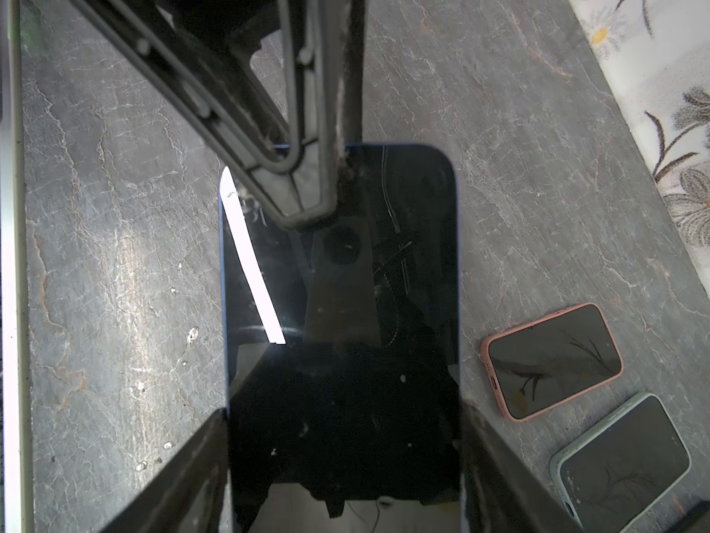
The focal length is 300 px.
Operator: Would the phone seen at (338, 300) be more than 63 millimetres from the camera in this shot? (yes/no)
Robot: Yes
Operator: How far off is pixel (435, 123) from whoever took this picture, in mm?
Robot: Roughly 352 millimetres.
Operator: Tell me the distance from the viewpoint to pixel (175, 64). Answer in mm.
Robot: It's 61 millimetres away.
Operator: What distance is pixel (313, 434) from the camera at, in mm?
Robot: Estimated at 90 millimetres.
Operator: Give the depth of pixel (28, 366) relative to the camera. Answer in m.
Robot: Pixel (28, 366) sits about 0.21 metres away.
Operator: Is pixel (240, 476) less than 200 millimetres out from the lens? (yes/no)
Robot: Yes
